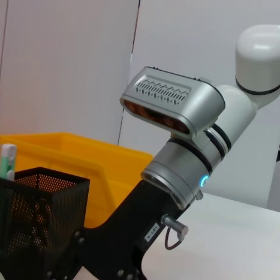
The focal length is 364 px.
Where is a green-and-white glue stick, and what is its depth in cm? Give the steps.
Location: (7, 159)
Edges: (6, 179), (9, 144)
Size in the image = sqrt((9 - 6)^2 + (179 - 144)^2) = 35 px
True size ≈ 3.7 cm
Distance from the camera = focal length * true size / size in the image = 364 * 3.7 / 35 = 38.5 cm
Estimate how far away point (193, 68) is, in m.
0.871
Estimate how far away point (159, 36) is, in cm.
88.6
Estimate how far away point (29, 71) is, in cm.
60.6
